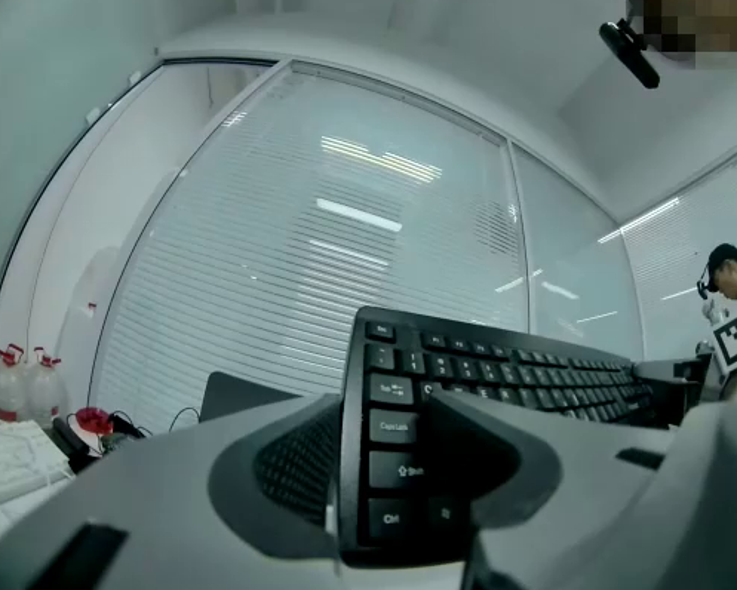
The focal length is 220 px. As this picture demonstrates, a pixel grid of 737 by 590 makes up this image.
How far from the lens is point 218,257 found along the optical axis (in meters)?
0.479

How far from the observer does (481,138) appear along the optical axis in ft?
2.949

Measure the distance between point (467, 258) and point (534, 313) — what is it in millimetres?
311

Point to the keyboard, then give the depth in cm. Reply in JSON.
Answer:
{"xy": [396, 463], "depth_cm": 9.7}

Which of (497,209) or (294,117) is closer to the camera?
(294,117)

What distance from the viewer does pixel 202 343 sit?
42.2 cm

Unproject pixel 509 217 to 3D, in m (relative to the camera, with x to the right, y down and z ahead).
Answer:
(0.554, -0.307, 0.756)

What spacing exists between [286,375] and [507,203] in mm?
981

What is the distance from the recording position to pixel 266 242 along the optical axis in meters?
0.516

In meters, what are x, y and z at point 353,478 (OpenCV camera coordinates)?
(-0.008, 0.089, 0.092)

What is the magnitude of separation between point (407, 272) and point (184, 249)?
571 mm

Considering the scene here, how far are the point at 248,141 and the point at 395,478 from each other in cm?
86.1

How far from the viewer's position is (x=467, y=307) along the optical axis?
0.595m

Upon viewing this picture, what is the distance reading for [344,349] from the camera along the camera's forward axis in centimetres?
49.1

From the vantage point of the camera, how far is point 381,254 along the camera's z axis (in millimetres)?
580

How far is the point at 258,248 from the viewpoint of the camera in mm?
508

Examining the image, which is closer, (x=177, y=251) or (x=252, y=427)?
(x=252, y=427)

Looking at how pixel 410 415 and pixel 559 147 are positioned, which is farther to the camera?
pixel 559 147
